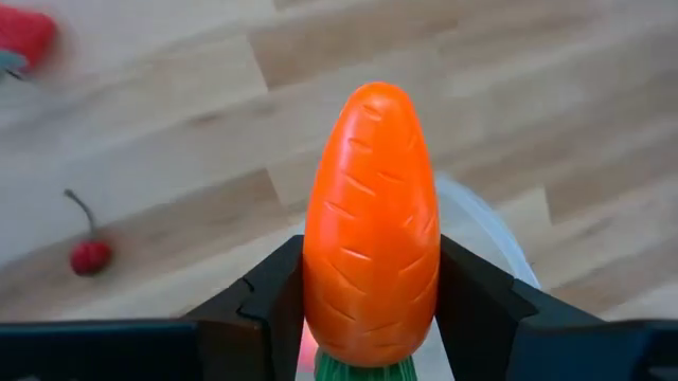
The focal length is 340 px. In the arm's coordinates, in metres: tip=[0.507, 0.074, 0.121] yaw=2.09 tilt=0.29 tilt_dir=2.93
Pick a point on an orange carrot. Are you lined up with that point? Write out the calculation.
Orange carrot: pixel (371, 266)
Where the gripper would land: (373, 253)
Error right in the picture ≈ -0.009 m
Error up in the picture ≈ 0.006 m, after correcting for the viewing angle (in raw pixels, the point is below the landing spot)
Picture right, in the arm's axes = (cos(yaw), sin(yaw)) = (cos(2.09), sin(2.09)) = (-0.496, 0.868)
Picture up, in the arm's axes = (-sin(yaw), cos(yaw)) = (-0.868, -0.496)
Move = error right × picture right + error up × picture up = -0.009 × (-0.496, 0.868) + 0.006 × (-0.868, -0.496) = (-0.001, -0.011) m
New position = tip + move = (0.507, 0.074) + (-0.001, -0.011) = (0.506, 0.063) m
Distance to move = √((-0.001)² + (-0.011)²) = 0.011 m
Lined up (within 0.02 m)? 0.011 < 0.02, so yes
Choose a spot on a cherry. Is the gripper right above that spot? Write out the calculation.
Cherry: pixel (90, 254)
Where the gripper would land: (373, 253)
Error right in the picture ≈ -0.141 m
Error up in the picture ≈ -0.029 m
Picture right, in the arm's axes = (cos(yaw), sin(yaw)) = (cos(2.09), sin(2.09)) = (-0.496, 0.868)
Picture up, in the arm's axes = (-sin(yaw), cos(yaw)) = (-0.868, -0.496)
Move = error right × picture right + error up × picture up = -0.141 × (-0.496, 0.868) + (-0.029) × (-0.868, -0.496) = (0.095, -0.108) m
New position = tip + move = (0.507, 0.074) + (0.095, -0.108) = (0.602, -0.034) m
Distance to move = √(0.095² + (-0.108)²) = 0.144 m
Lined up (within 0.02 m)? 0.144 ≥ 0.02, so no
